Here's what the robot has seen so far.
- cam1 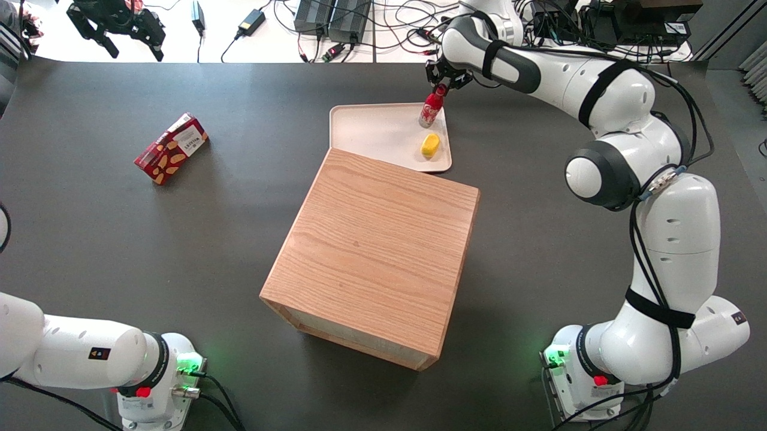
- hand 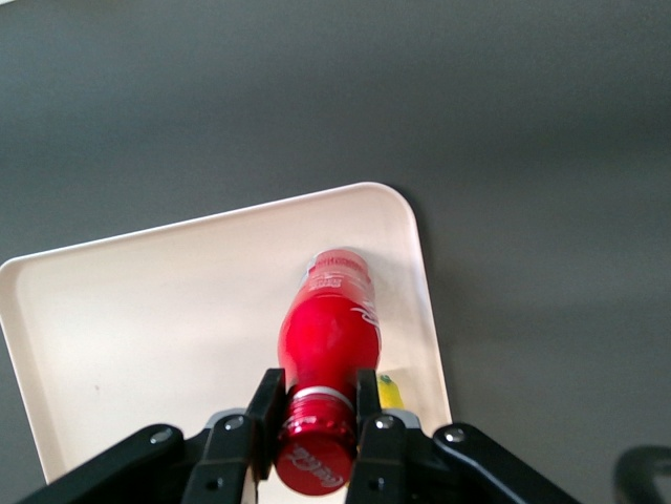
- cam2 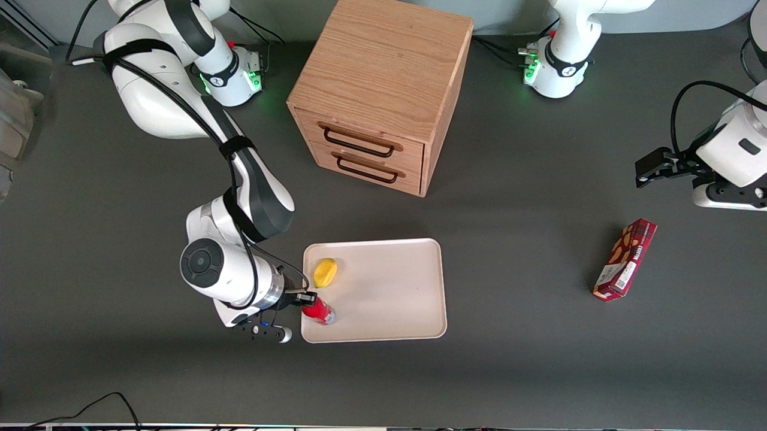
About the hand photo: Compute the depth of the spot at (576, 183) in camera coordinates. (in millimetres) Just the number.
275
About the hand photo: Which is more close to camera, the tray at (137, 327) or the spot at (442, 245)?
spot at (442, 245)
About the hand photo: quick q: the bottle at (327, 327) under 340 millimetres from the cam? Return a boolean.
True
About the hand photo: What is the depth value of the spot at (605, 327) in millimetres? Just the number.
282
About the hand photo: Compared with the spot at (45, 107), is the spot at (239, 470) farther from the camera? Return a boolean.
False
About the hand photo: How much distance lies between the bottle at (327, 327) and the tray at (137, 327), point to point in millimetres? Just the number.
248
